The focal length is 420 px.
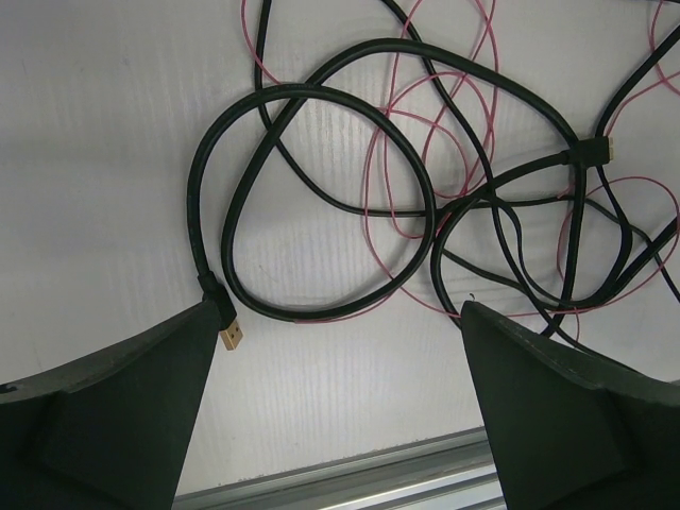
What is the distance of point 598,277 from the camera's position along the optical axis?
27.6 centimetres

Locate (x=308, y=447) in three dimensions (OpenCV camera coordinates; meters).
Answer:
(-0.021, 0.115, 0.256)

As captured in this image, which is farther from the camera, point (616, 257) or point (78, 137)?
point (616, 257)

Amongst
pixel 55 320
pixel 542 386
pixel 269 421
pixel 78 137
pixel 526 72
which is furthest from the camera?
pixel 269 421

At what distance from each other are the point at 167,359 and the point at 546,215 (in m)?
0.221

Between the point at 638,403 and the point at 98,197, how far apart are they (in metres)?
0.189

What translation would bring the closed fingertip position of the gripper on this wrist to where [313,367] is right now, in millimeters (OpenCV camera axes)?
(-14, 42, 85)

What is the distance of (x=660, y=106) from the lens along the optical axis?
239 mm

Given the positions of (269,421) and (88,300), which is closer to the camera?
(88,300)

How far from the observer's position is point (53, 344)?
0.620ft

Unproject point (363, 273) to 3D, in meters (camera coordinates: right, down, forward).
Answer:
(0.011, 0.006, 0.221)

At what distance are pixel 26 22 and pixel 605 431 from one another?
20.7cm

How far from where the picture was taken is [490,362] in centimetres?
12.0

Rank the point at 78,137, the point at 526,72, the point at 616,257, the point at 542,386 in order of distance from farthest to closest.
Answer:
the point at 616,257 → the point at 526,72 → the point at 78,137 → the point at 542,386

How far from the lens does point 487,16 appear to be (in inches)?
7.54

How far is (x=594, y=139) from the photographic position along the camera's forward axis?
0.716 ft

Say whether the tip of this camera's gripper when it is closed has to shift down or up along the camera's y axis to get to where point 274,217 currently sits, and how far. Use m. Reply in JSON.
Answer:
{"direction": "up", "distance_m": 0.038}

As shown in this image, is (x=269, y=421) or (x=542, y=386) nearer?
(x=542, y=386)

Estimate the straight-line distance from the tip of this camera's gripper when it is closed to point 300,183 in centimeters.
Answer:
7.2

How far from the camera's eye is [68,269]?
17.9 centimetres

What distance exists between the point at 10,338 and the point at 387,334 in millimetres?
183

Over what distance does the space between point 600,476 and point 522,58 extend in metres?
0.197

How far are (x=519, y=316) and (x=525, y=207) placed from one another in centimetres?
7.2

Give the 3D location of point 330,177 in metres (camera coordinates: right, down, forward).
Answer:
(-0.005, -0.039, 0.197)

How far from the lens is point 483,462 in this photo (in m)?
0.314

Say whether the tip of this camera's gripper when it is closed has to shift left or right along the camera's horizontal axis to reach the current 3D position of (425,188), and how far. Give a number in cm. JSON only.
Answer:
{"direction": "right", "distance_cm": 4.3}

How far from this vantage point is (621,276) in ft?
0.914
